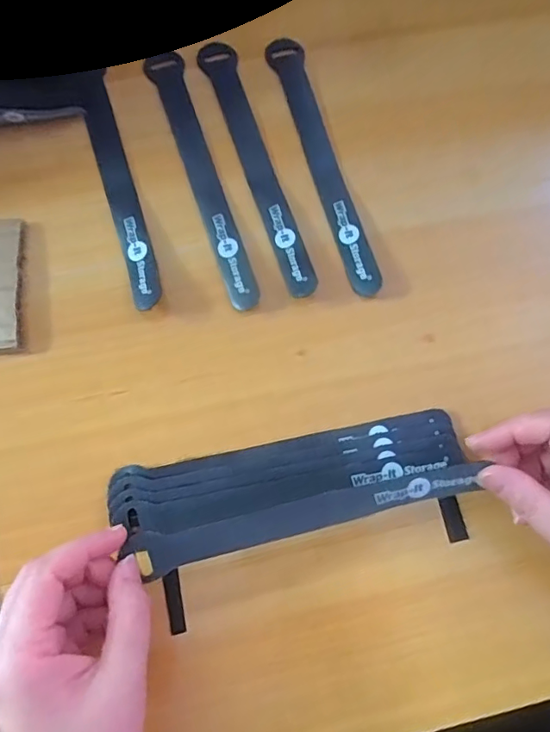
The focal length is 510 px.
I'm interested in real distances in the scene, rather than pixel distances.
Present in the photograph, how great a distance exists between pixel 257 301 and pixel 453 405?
0.14m

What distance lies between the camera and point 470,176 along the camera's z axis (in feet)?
1.19

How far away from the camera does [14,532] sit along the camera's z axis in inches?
11.12

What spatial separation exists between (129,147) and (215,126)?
6.2 centimetres

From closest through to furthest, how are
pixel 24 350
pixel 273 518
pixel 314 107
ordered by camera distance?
pixel 273 518
pixel 24 350
pixel 314 107

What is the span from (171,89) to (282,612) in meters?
0.36

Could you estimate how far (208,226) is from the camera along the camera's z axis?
0.34 meters

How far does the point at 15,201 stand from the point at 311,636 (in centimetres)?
32.9

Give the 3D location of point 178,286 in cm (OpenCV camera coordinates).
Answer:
(-6.2, -5.1, 32.7)

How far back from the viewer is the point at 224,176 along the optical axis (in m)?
0.35

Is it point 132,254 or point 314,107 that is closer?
point 132,254

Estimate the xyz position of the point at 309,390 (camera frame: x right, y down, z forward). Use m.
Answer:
(0.021, 0.015, 0.309)

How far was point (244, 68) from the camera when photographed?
379mm

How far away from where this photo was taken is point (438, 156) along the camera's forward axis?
0.37 meters

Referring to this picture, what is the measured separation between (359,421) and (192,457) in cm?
10.0

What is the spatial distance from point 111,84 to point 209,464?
0.936 ft

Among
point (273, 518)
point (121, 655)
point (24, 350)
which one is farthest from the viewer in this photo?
point (24, 350)

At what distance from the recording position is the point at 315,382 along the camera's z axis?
12.24 inches

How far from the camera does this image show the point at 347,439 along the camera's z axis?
0.30 meters

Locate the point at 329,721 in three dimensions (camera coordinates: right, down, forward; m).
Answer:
(0.029, 0.187, 0.269)

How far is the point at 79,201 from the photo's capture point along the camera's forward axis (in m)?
0.34

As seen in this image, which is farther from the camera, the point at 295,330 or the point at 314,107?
the point at 314,107

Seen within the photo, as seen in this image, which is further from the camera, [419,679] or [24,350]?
[24,350]
